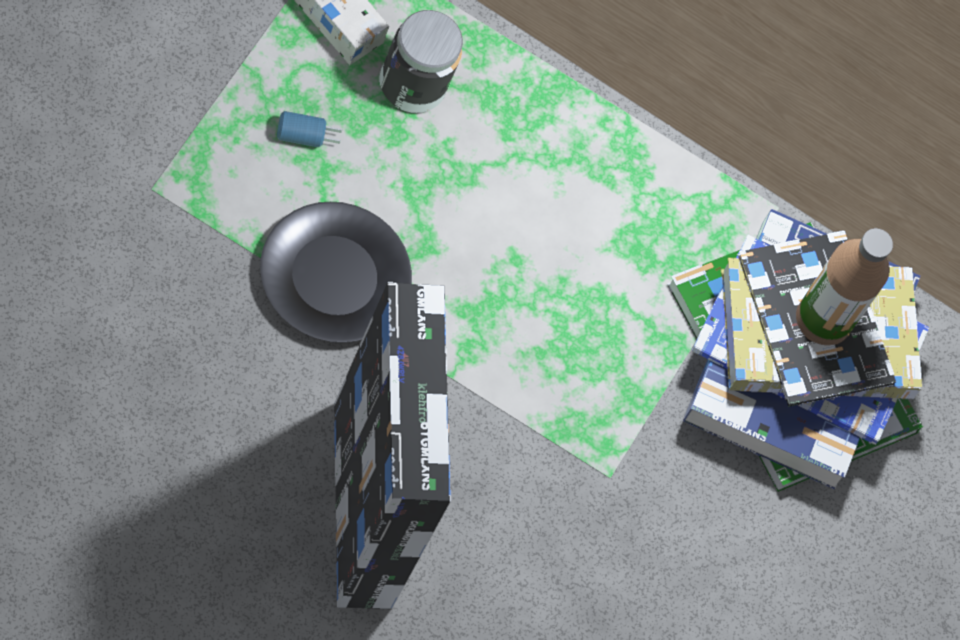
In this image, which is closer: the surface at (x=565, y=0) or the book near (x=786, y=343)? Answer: The book near (x=786, y=343)
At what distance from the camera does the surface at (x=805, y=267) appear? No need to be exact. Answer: 3.9 m
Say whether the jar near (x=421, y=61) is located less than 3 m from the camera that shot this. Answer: No
